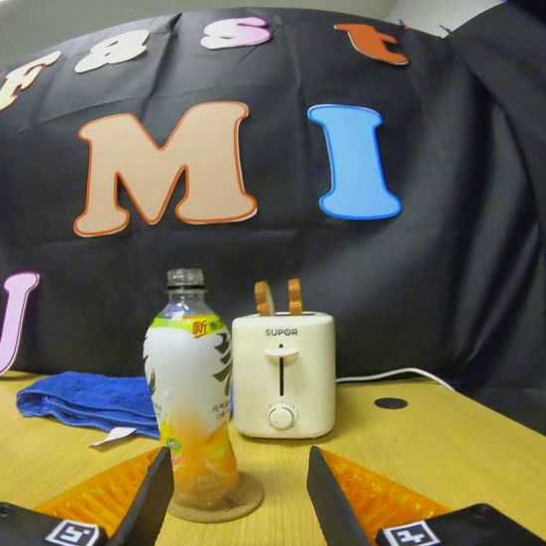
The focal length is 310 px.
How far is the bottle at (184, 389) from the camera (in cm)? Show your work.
True size ≈ 5.4 cm
Opposite edges: (149, 392), (229, 387)
Size in the image = √((229 - 149)² + (392 - 387)²) = 80 px
Distance from the camera = focal length · true size / size in the image = 310 · 5.4 / 80 = 20.9 cm
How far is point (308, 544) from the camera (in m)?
0.162
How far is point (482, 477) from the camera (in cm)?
19.7
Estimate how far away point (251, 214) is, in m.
0.551
